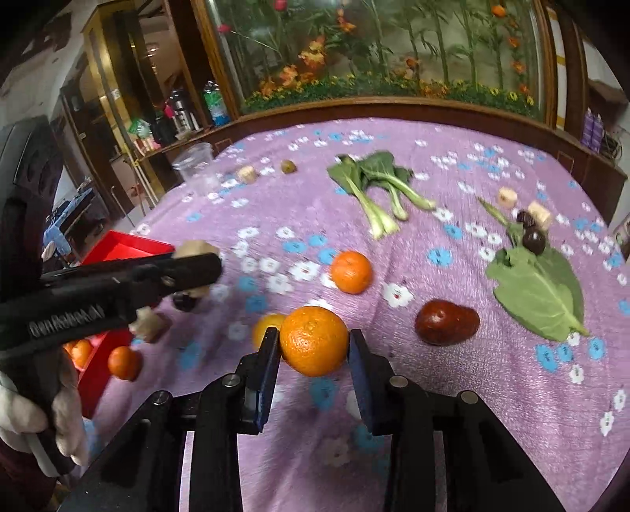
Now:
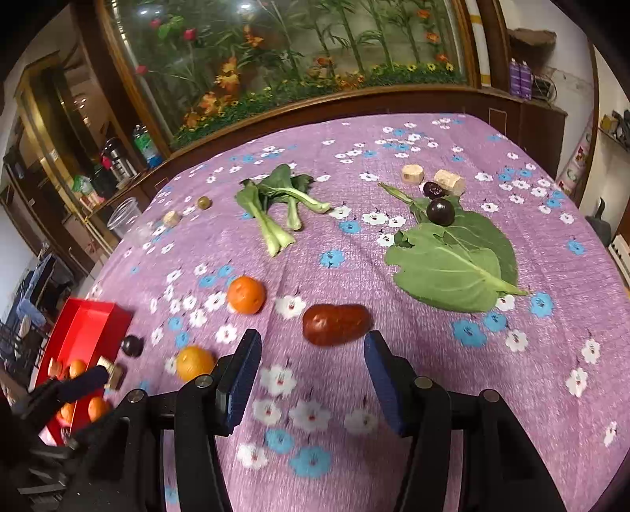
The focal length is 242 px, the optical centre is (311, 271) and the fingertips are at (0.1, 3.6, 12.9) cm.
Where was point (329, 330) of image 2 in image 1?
[446, 328]
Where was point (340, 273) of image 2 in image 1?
[447, 274]
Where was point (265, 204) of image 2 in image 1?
[364, 185]
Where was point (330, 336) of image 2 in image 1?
[444, 334]
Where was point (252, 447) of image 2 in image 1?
[337, 443]
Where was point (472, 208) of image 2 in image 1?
[555, 246]
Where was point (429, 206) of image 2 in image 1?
[526, 233]
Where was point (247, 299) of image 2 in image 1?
[357, 276]
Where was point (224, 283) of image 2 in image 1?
[317, 254]
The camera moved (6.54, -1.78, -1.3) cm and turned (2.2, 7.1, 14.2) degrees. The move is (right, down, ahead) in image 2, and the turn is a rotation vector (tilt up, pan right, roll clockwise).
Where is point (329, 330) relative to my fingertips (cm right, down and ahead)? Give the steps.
Match in image 1: (446, 328)
Lens distortion: too large to triangulate
Estimated depth: about 15.6 cm
Right of the camera = (x - centre x) * depth / focal length = (329 - 311) * 15.6 / 242 = 1.2 cm
Down from the camera = (y - centre y) * depth / focal length = (330 - 271) * 15.6 / 242 = 3.8 cm
From the fingertips = (right, down, depth) - fingertips = (1.2, 3.8, 15.6) - (0.1, 3.6, 12.9) = (1.1, 0.2, 2.7) cm
If I closed now, would that point be between the fingertips? no
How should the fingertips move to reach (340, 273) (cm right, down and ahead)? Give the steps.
Match in image 1: (447, 274)
Lens distortion: too large to triangulate
Estimated depth: about 20.8 cm
Right of the camera = (x - centre x) * depth / focal length = (340 - 311) * 20.8 / 242 = 2.5 cm
Down from the camera = (y - centre y) * depth / focal length = (273 - 271) * 20.8 / 242 = 0.2 cm
From the fingertips = (right, down, depth) - fingertips = (2.5, 0.2, 20.8) - (0.1, 3.6, 12.9) = (2.4, -3.4, 7.9) cm
If I closed now, would that point be between the fingertips? no
